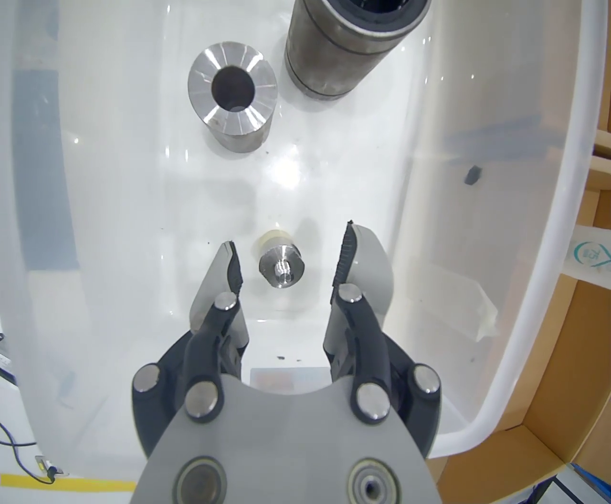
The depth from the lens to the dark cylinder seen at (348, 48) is 8.9 centimetres.
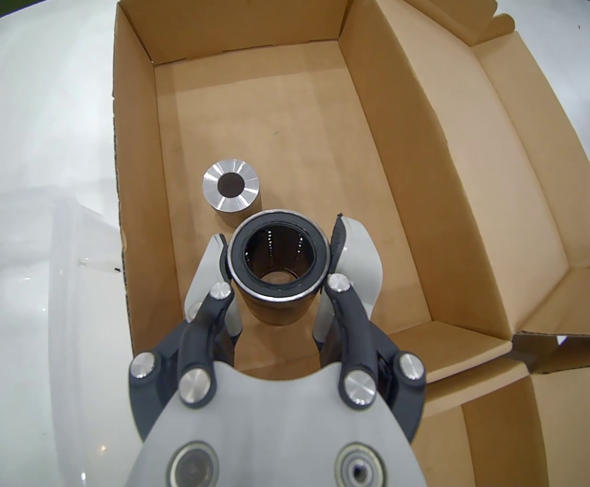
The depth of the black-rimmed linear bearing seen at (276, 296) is 9.8 centimetres.
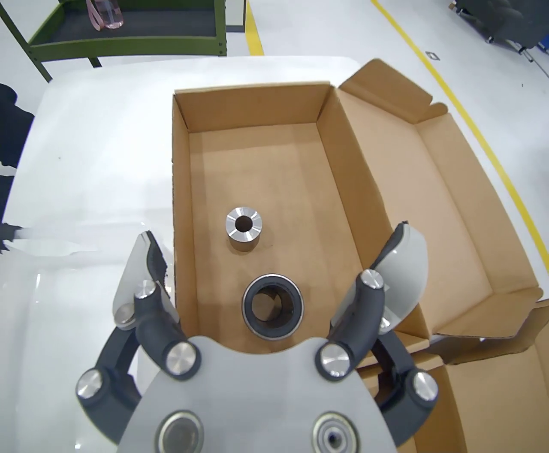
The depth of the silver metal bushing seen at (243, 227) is 21.8 centimetres.
